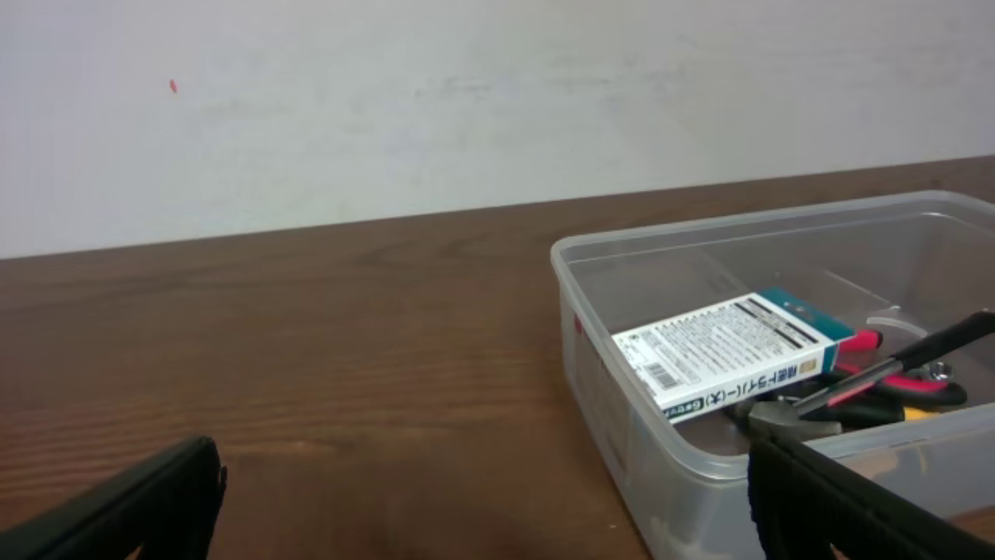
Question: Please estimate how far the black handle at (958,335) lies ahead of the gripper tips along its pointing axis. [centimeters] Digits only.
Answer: 19.0

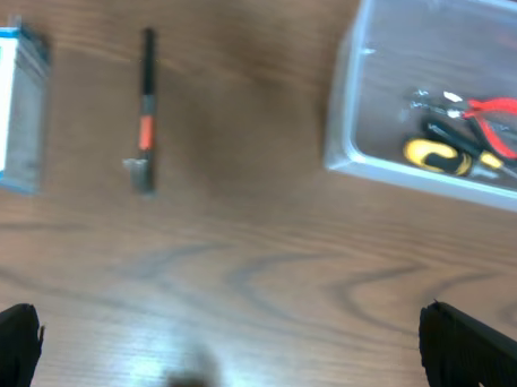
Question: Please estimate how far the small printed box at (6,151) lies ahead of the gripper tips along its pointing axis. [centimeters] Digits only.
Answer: 21.8

